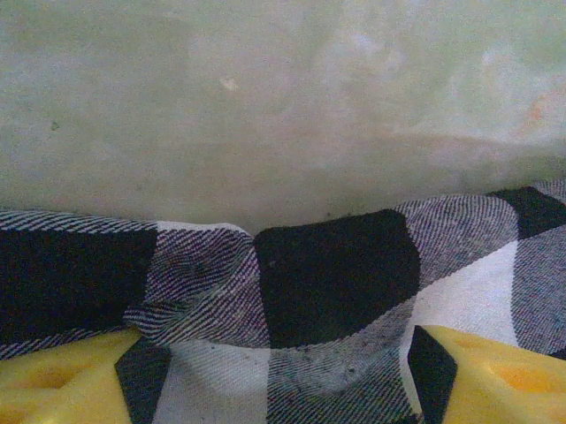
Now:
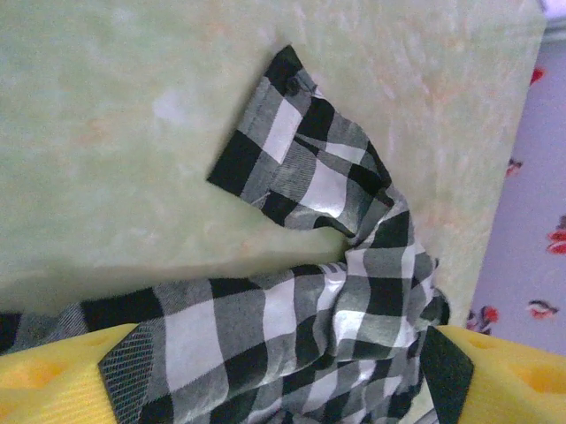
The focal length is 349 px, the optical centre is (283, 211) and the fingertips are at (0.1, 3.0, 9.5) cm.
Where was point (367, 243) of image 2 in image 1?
out of view
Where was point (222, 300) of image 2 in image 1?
[533, 243]
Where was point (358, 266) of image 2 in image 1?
out of view
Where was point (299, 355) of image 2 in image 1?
out of view
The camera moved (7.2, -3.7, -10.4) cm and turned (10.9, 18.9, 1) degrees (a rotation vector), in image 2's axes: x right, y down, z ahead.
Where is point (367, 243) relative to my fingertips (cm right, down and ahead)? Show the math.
Same point in image 1: out of view, so can't triangulate
Estimated depth: about 31.0 cm
Right of the camera = (x - centre x) * depth / focal length = (367 - 283) * 31.0 / 349 = 7.5 cm
Down from the camera = (y - centre y) * depth / focal length = (243 - 211) * 31.0 / 349 = 2.8 cm
From the fingertips = (right, down, depth) - fingertips = (7.5, 2.8, 31.0) - (0.1, 3.0, 9.5) = (7.4, -0.2, 21.5) cm
Is that point where the fingertips would close? no
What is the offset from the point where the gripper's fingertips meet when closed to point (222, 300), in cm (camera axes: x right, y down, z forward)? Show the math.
Same point in image 1: (533, 243)
Lens distortion: small
Corrected for the turn = (533, 243) rotated by (-10.9, -18.9, -1) degrees = (393, 299)
Disparity in x = 393 - 222 = 171 px
Pixels from centre = 393 - 283 = 110 px
Depth = (focal length * move right - pixels from centre * move ahead) / disparity = (349 * 7.2 - 110 * (-10.4)) / 171 = (2512.8 - (-1144)) / 171 = 3656.8 / 171 = 21.4 cm
Right of the camera = (x - centre x) * depth / focal length = (222 - 283) * 21.4 / 349 = -3.7 cm
Down from the camera = (y - centre y) * depth / focal length = (300 - 211) * 21.4 / 349 = 5.5 cm
From the fingertips = (right, down, depth) - fingertips = (-3.7, 5.5, 21.4) - (0.1, 3.0, 9.5) = (-3.8, 2.5, 11.9) cm
Is that point where the fingertips would close? no
